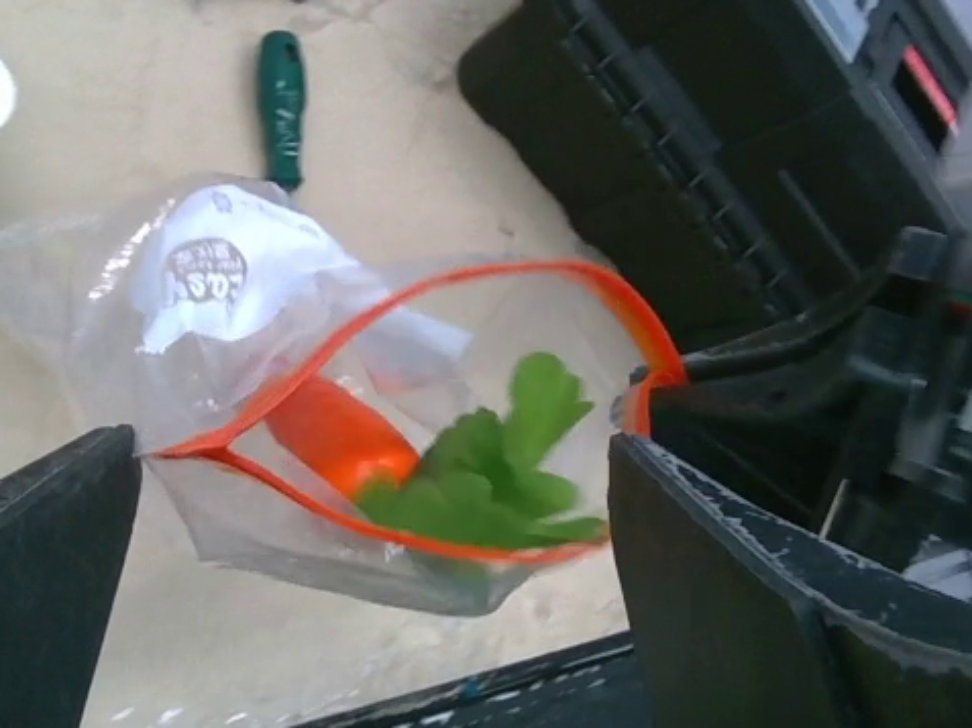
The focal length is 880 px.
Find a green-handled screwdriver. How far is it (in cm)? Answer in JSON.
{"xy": [280, 47], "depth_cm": 46.8}
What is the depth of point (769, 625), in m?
0.08
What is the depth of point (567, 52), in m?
0.48
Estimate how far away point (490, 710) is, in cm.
46.8
